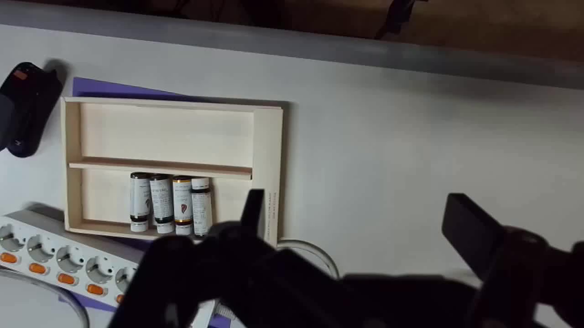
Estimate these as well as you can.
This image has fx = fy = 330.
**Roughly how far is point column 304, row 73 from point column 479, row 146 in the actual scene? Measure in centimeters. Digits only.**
23.9

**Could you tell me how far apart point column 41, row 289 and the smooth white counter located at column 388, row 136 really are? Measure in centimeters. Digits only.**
54.2

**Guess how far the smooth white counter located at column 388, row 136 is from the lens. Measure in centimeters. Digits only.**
43.0

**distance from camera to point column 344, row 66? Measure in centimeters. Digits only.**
42.0

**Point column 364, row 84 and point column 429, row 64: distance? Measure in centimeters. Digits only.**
8.1

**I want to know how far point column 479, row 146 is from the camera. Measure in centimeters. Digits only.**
42.3

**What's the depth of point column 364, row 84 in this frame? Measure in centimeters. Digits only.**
42.2

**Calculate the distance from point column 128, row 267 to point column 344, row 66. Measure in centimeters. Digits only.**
38.9

